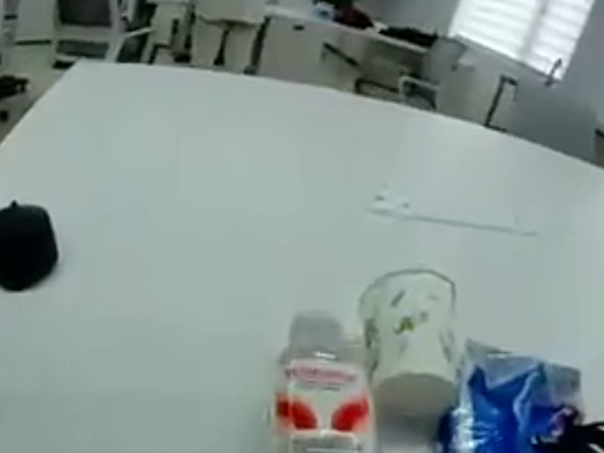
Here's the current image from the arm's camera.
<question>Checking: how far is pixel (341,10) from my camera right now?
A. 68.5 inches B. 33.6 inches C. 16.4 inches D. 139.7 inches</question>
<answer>D. 139.7 inches</answer>
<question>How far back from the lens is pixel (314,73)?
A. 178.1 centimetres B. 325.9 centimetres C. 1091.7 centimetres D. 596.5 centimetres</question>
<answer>B. 325.9 centimetres</answer>
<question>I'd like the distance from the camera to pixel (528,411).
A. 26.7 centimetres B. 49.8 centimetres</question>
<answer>A. 26.7 centimetres</answer>
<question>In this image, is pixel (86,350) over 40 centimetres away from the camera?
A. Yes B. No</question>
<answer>B. No</answer>
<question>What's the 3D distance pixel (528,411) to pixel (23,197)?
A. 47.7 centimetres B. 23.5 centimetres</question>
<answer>A. 47.7 centimetres</answer>
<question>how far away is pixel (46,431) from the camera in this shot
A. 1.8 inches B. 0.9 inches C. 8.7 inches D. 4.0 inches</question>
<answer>C. 8.7 inches</answer>
